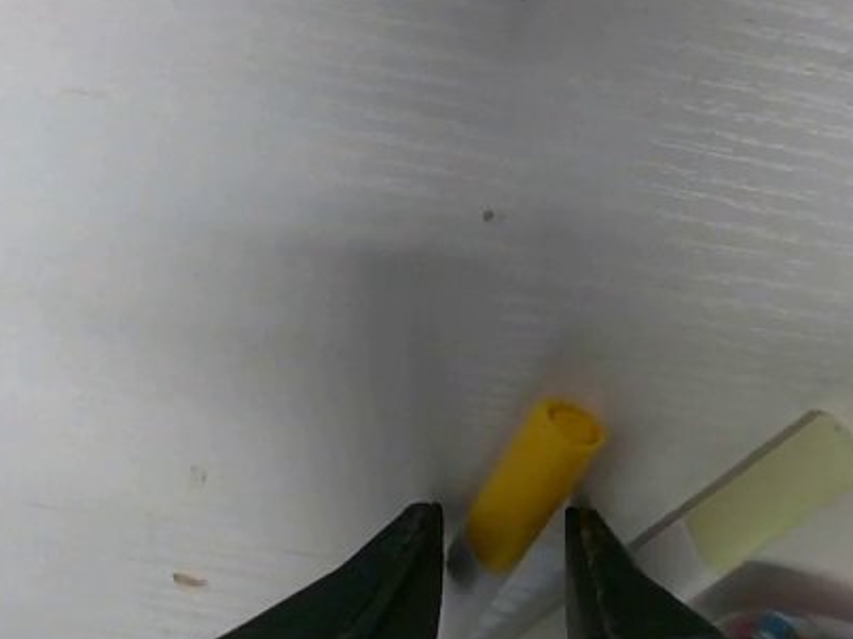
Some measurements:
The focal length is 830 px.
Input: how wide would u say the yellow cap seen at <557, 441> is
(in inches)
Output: 0.5 in
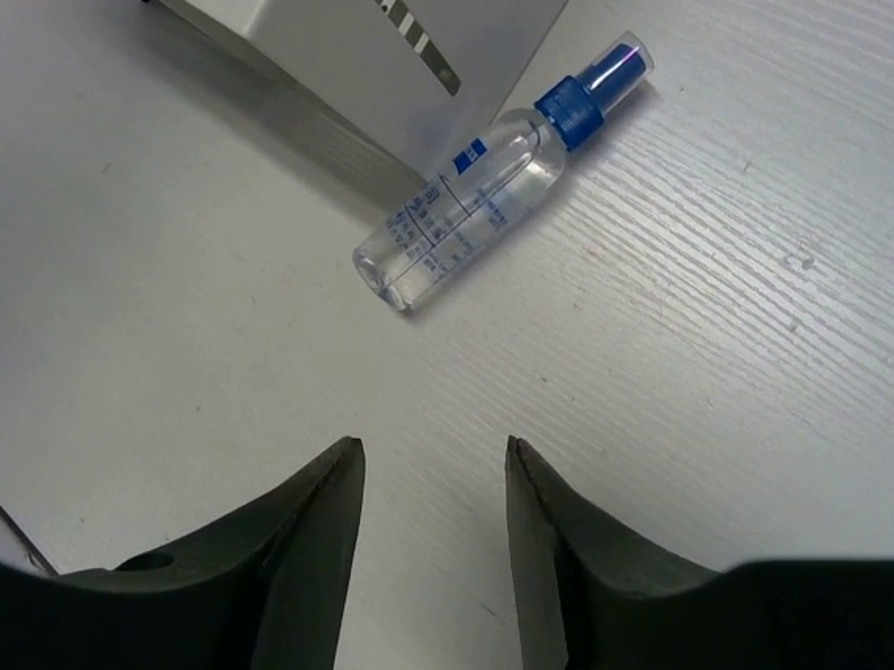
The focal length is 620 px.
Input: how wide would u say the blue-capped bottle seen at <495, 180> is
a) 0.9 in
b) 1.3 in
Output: b
